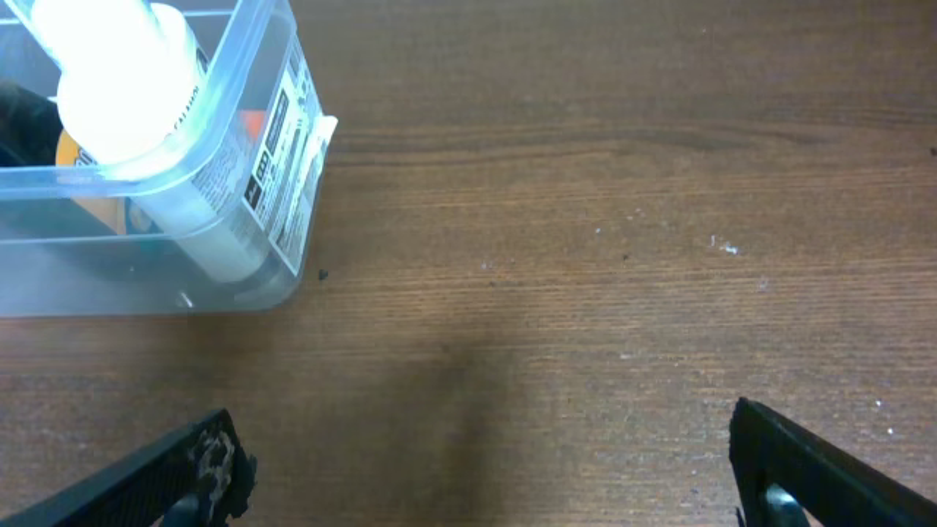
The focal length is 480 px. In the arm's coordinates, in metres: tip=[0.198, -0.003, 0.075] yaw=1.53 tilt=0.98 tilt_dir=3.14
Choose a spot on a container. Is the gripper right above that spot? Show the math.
Container: pixel (95, 261)
Going straight down, the gripper lands at: (477, 485)
Offset right in the image ≈ -0.140 m
Offset up in the image ≈ 0.070 m
Image right, in the arm's axes = (cos(yaw), sin(yaw)) = (cos(1.53), sin(1.53)) = (0.041, 0.999)
Image up, in the arm's axes = (-sin(yaw), cos(yaw)) = (-0.999, 0.041)
Move = offset right × image right + offset up × image up = -0.140 × (0.041, 0.999) + 0.070 × (-0.999, 0.041) = (-0.076, -0.137) m
Goal = tip + move = (0.198, -0.003) + (-0.076, -0.137) = (0.122, -0.140) m
Distance to move = √((-0.076)² + (-0.137)²) = 0.157 m
Lined up (within 0.02 m)? 0.157 ≥ 0.02, so no
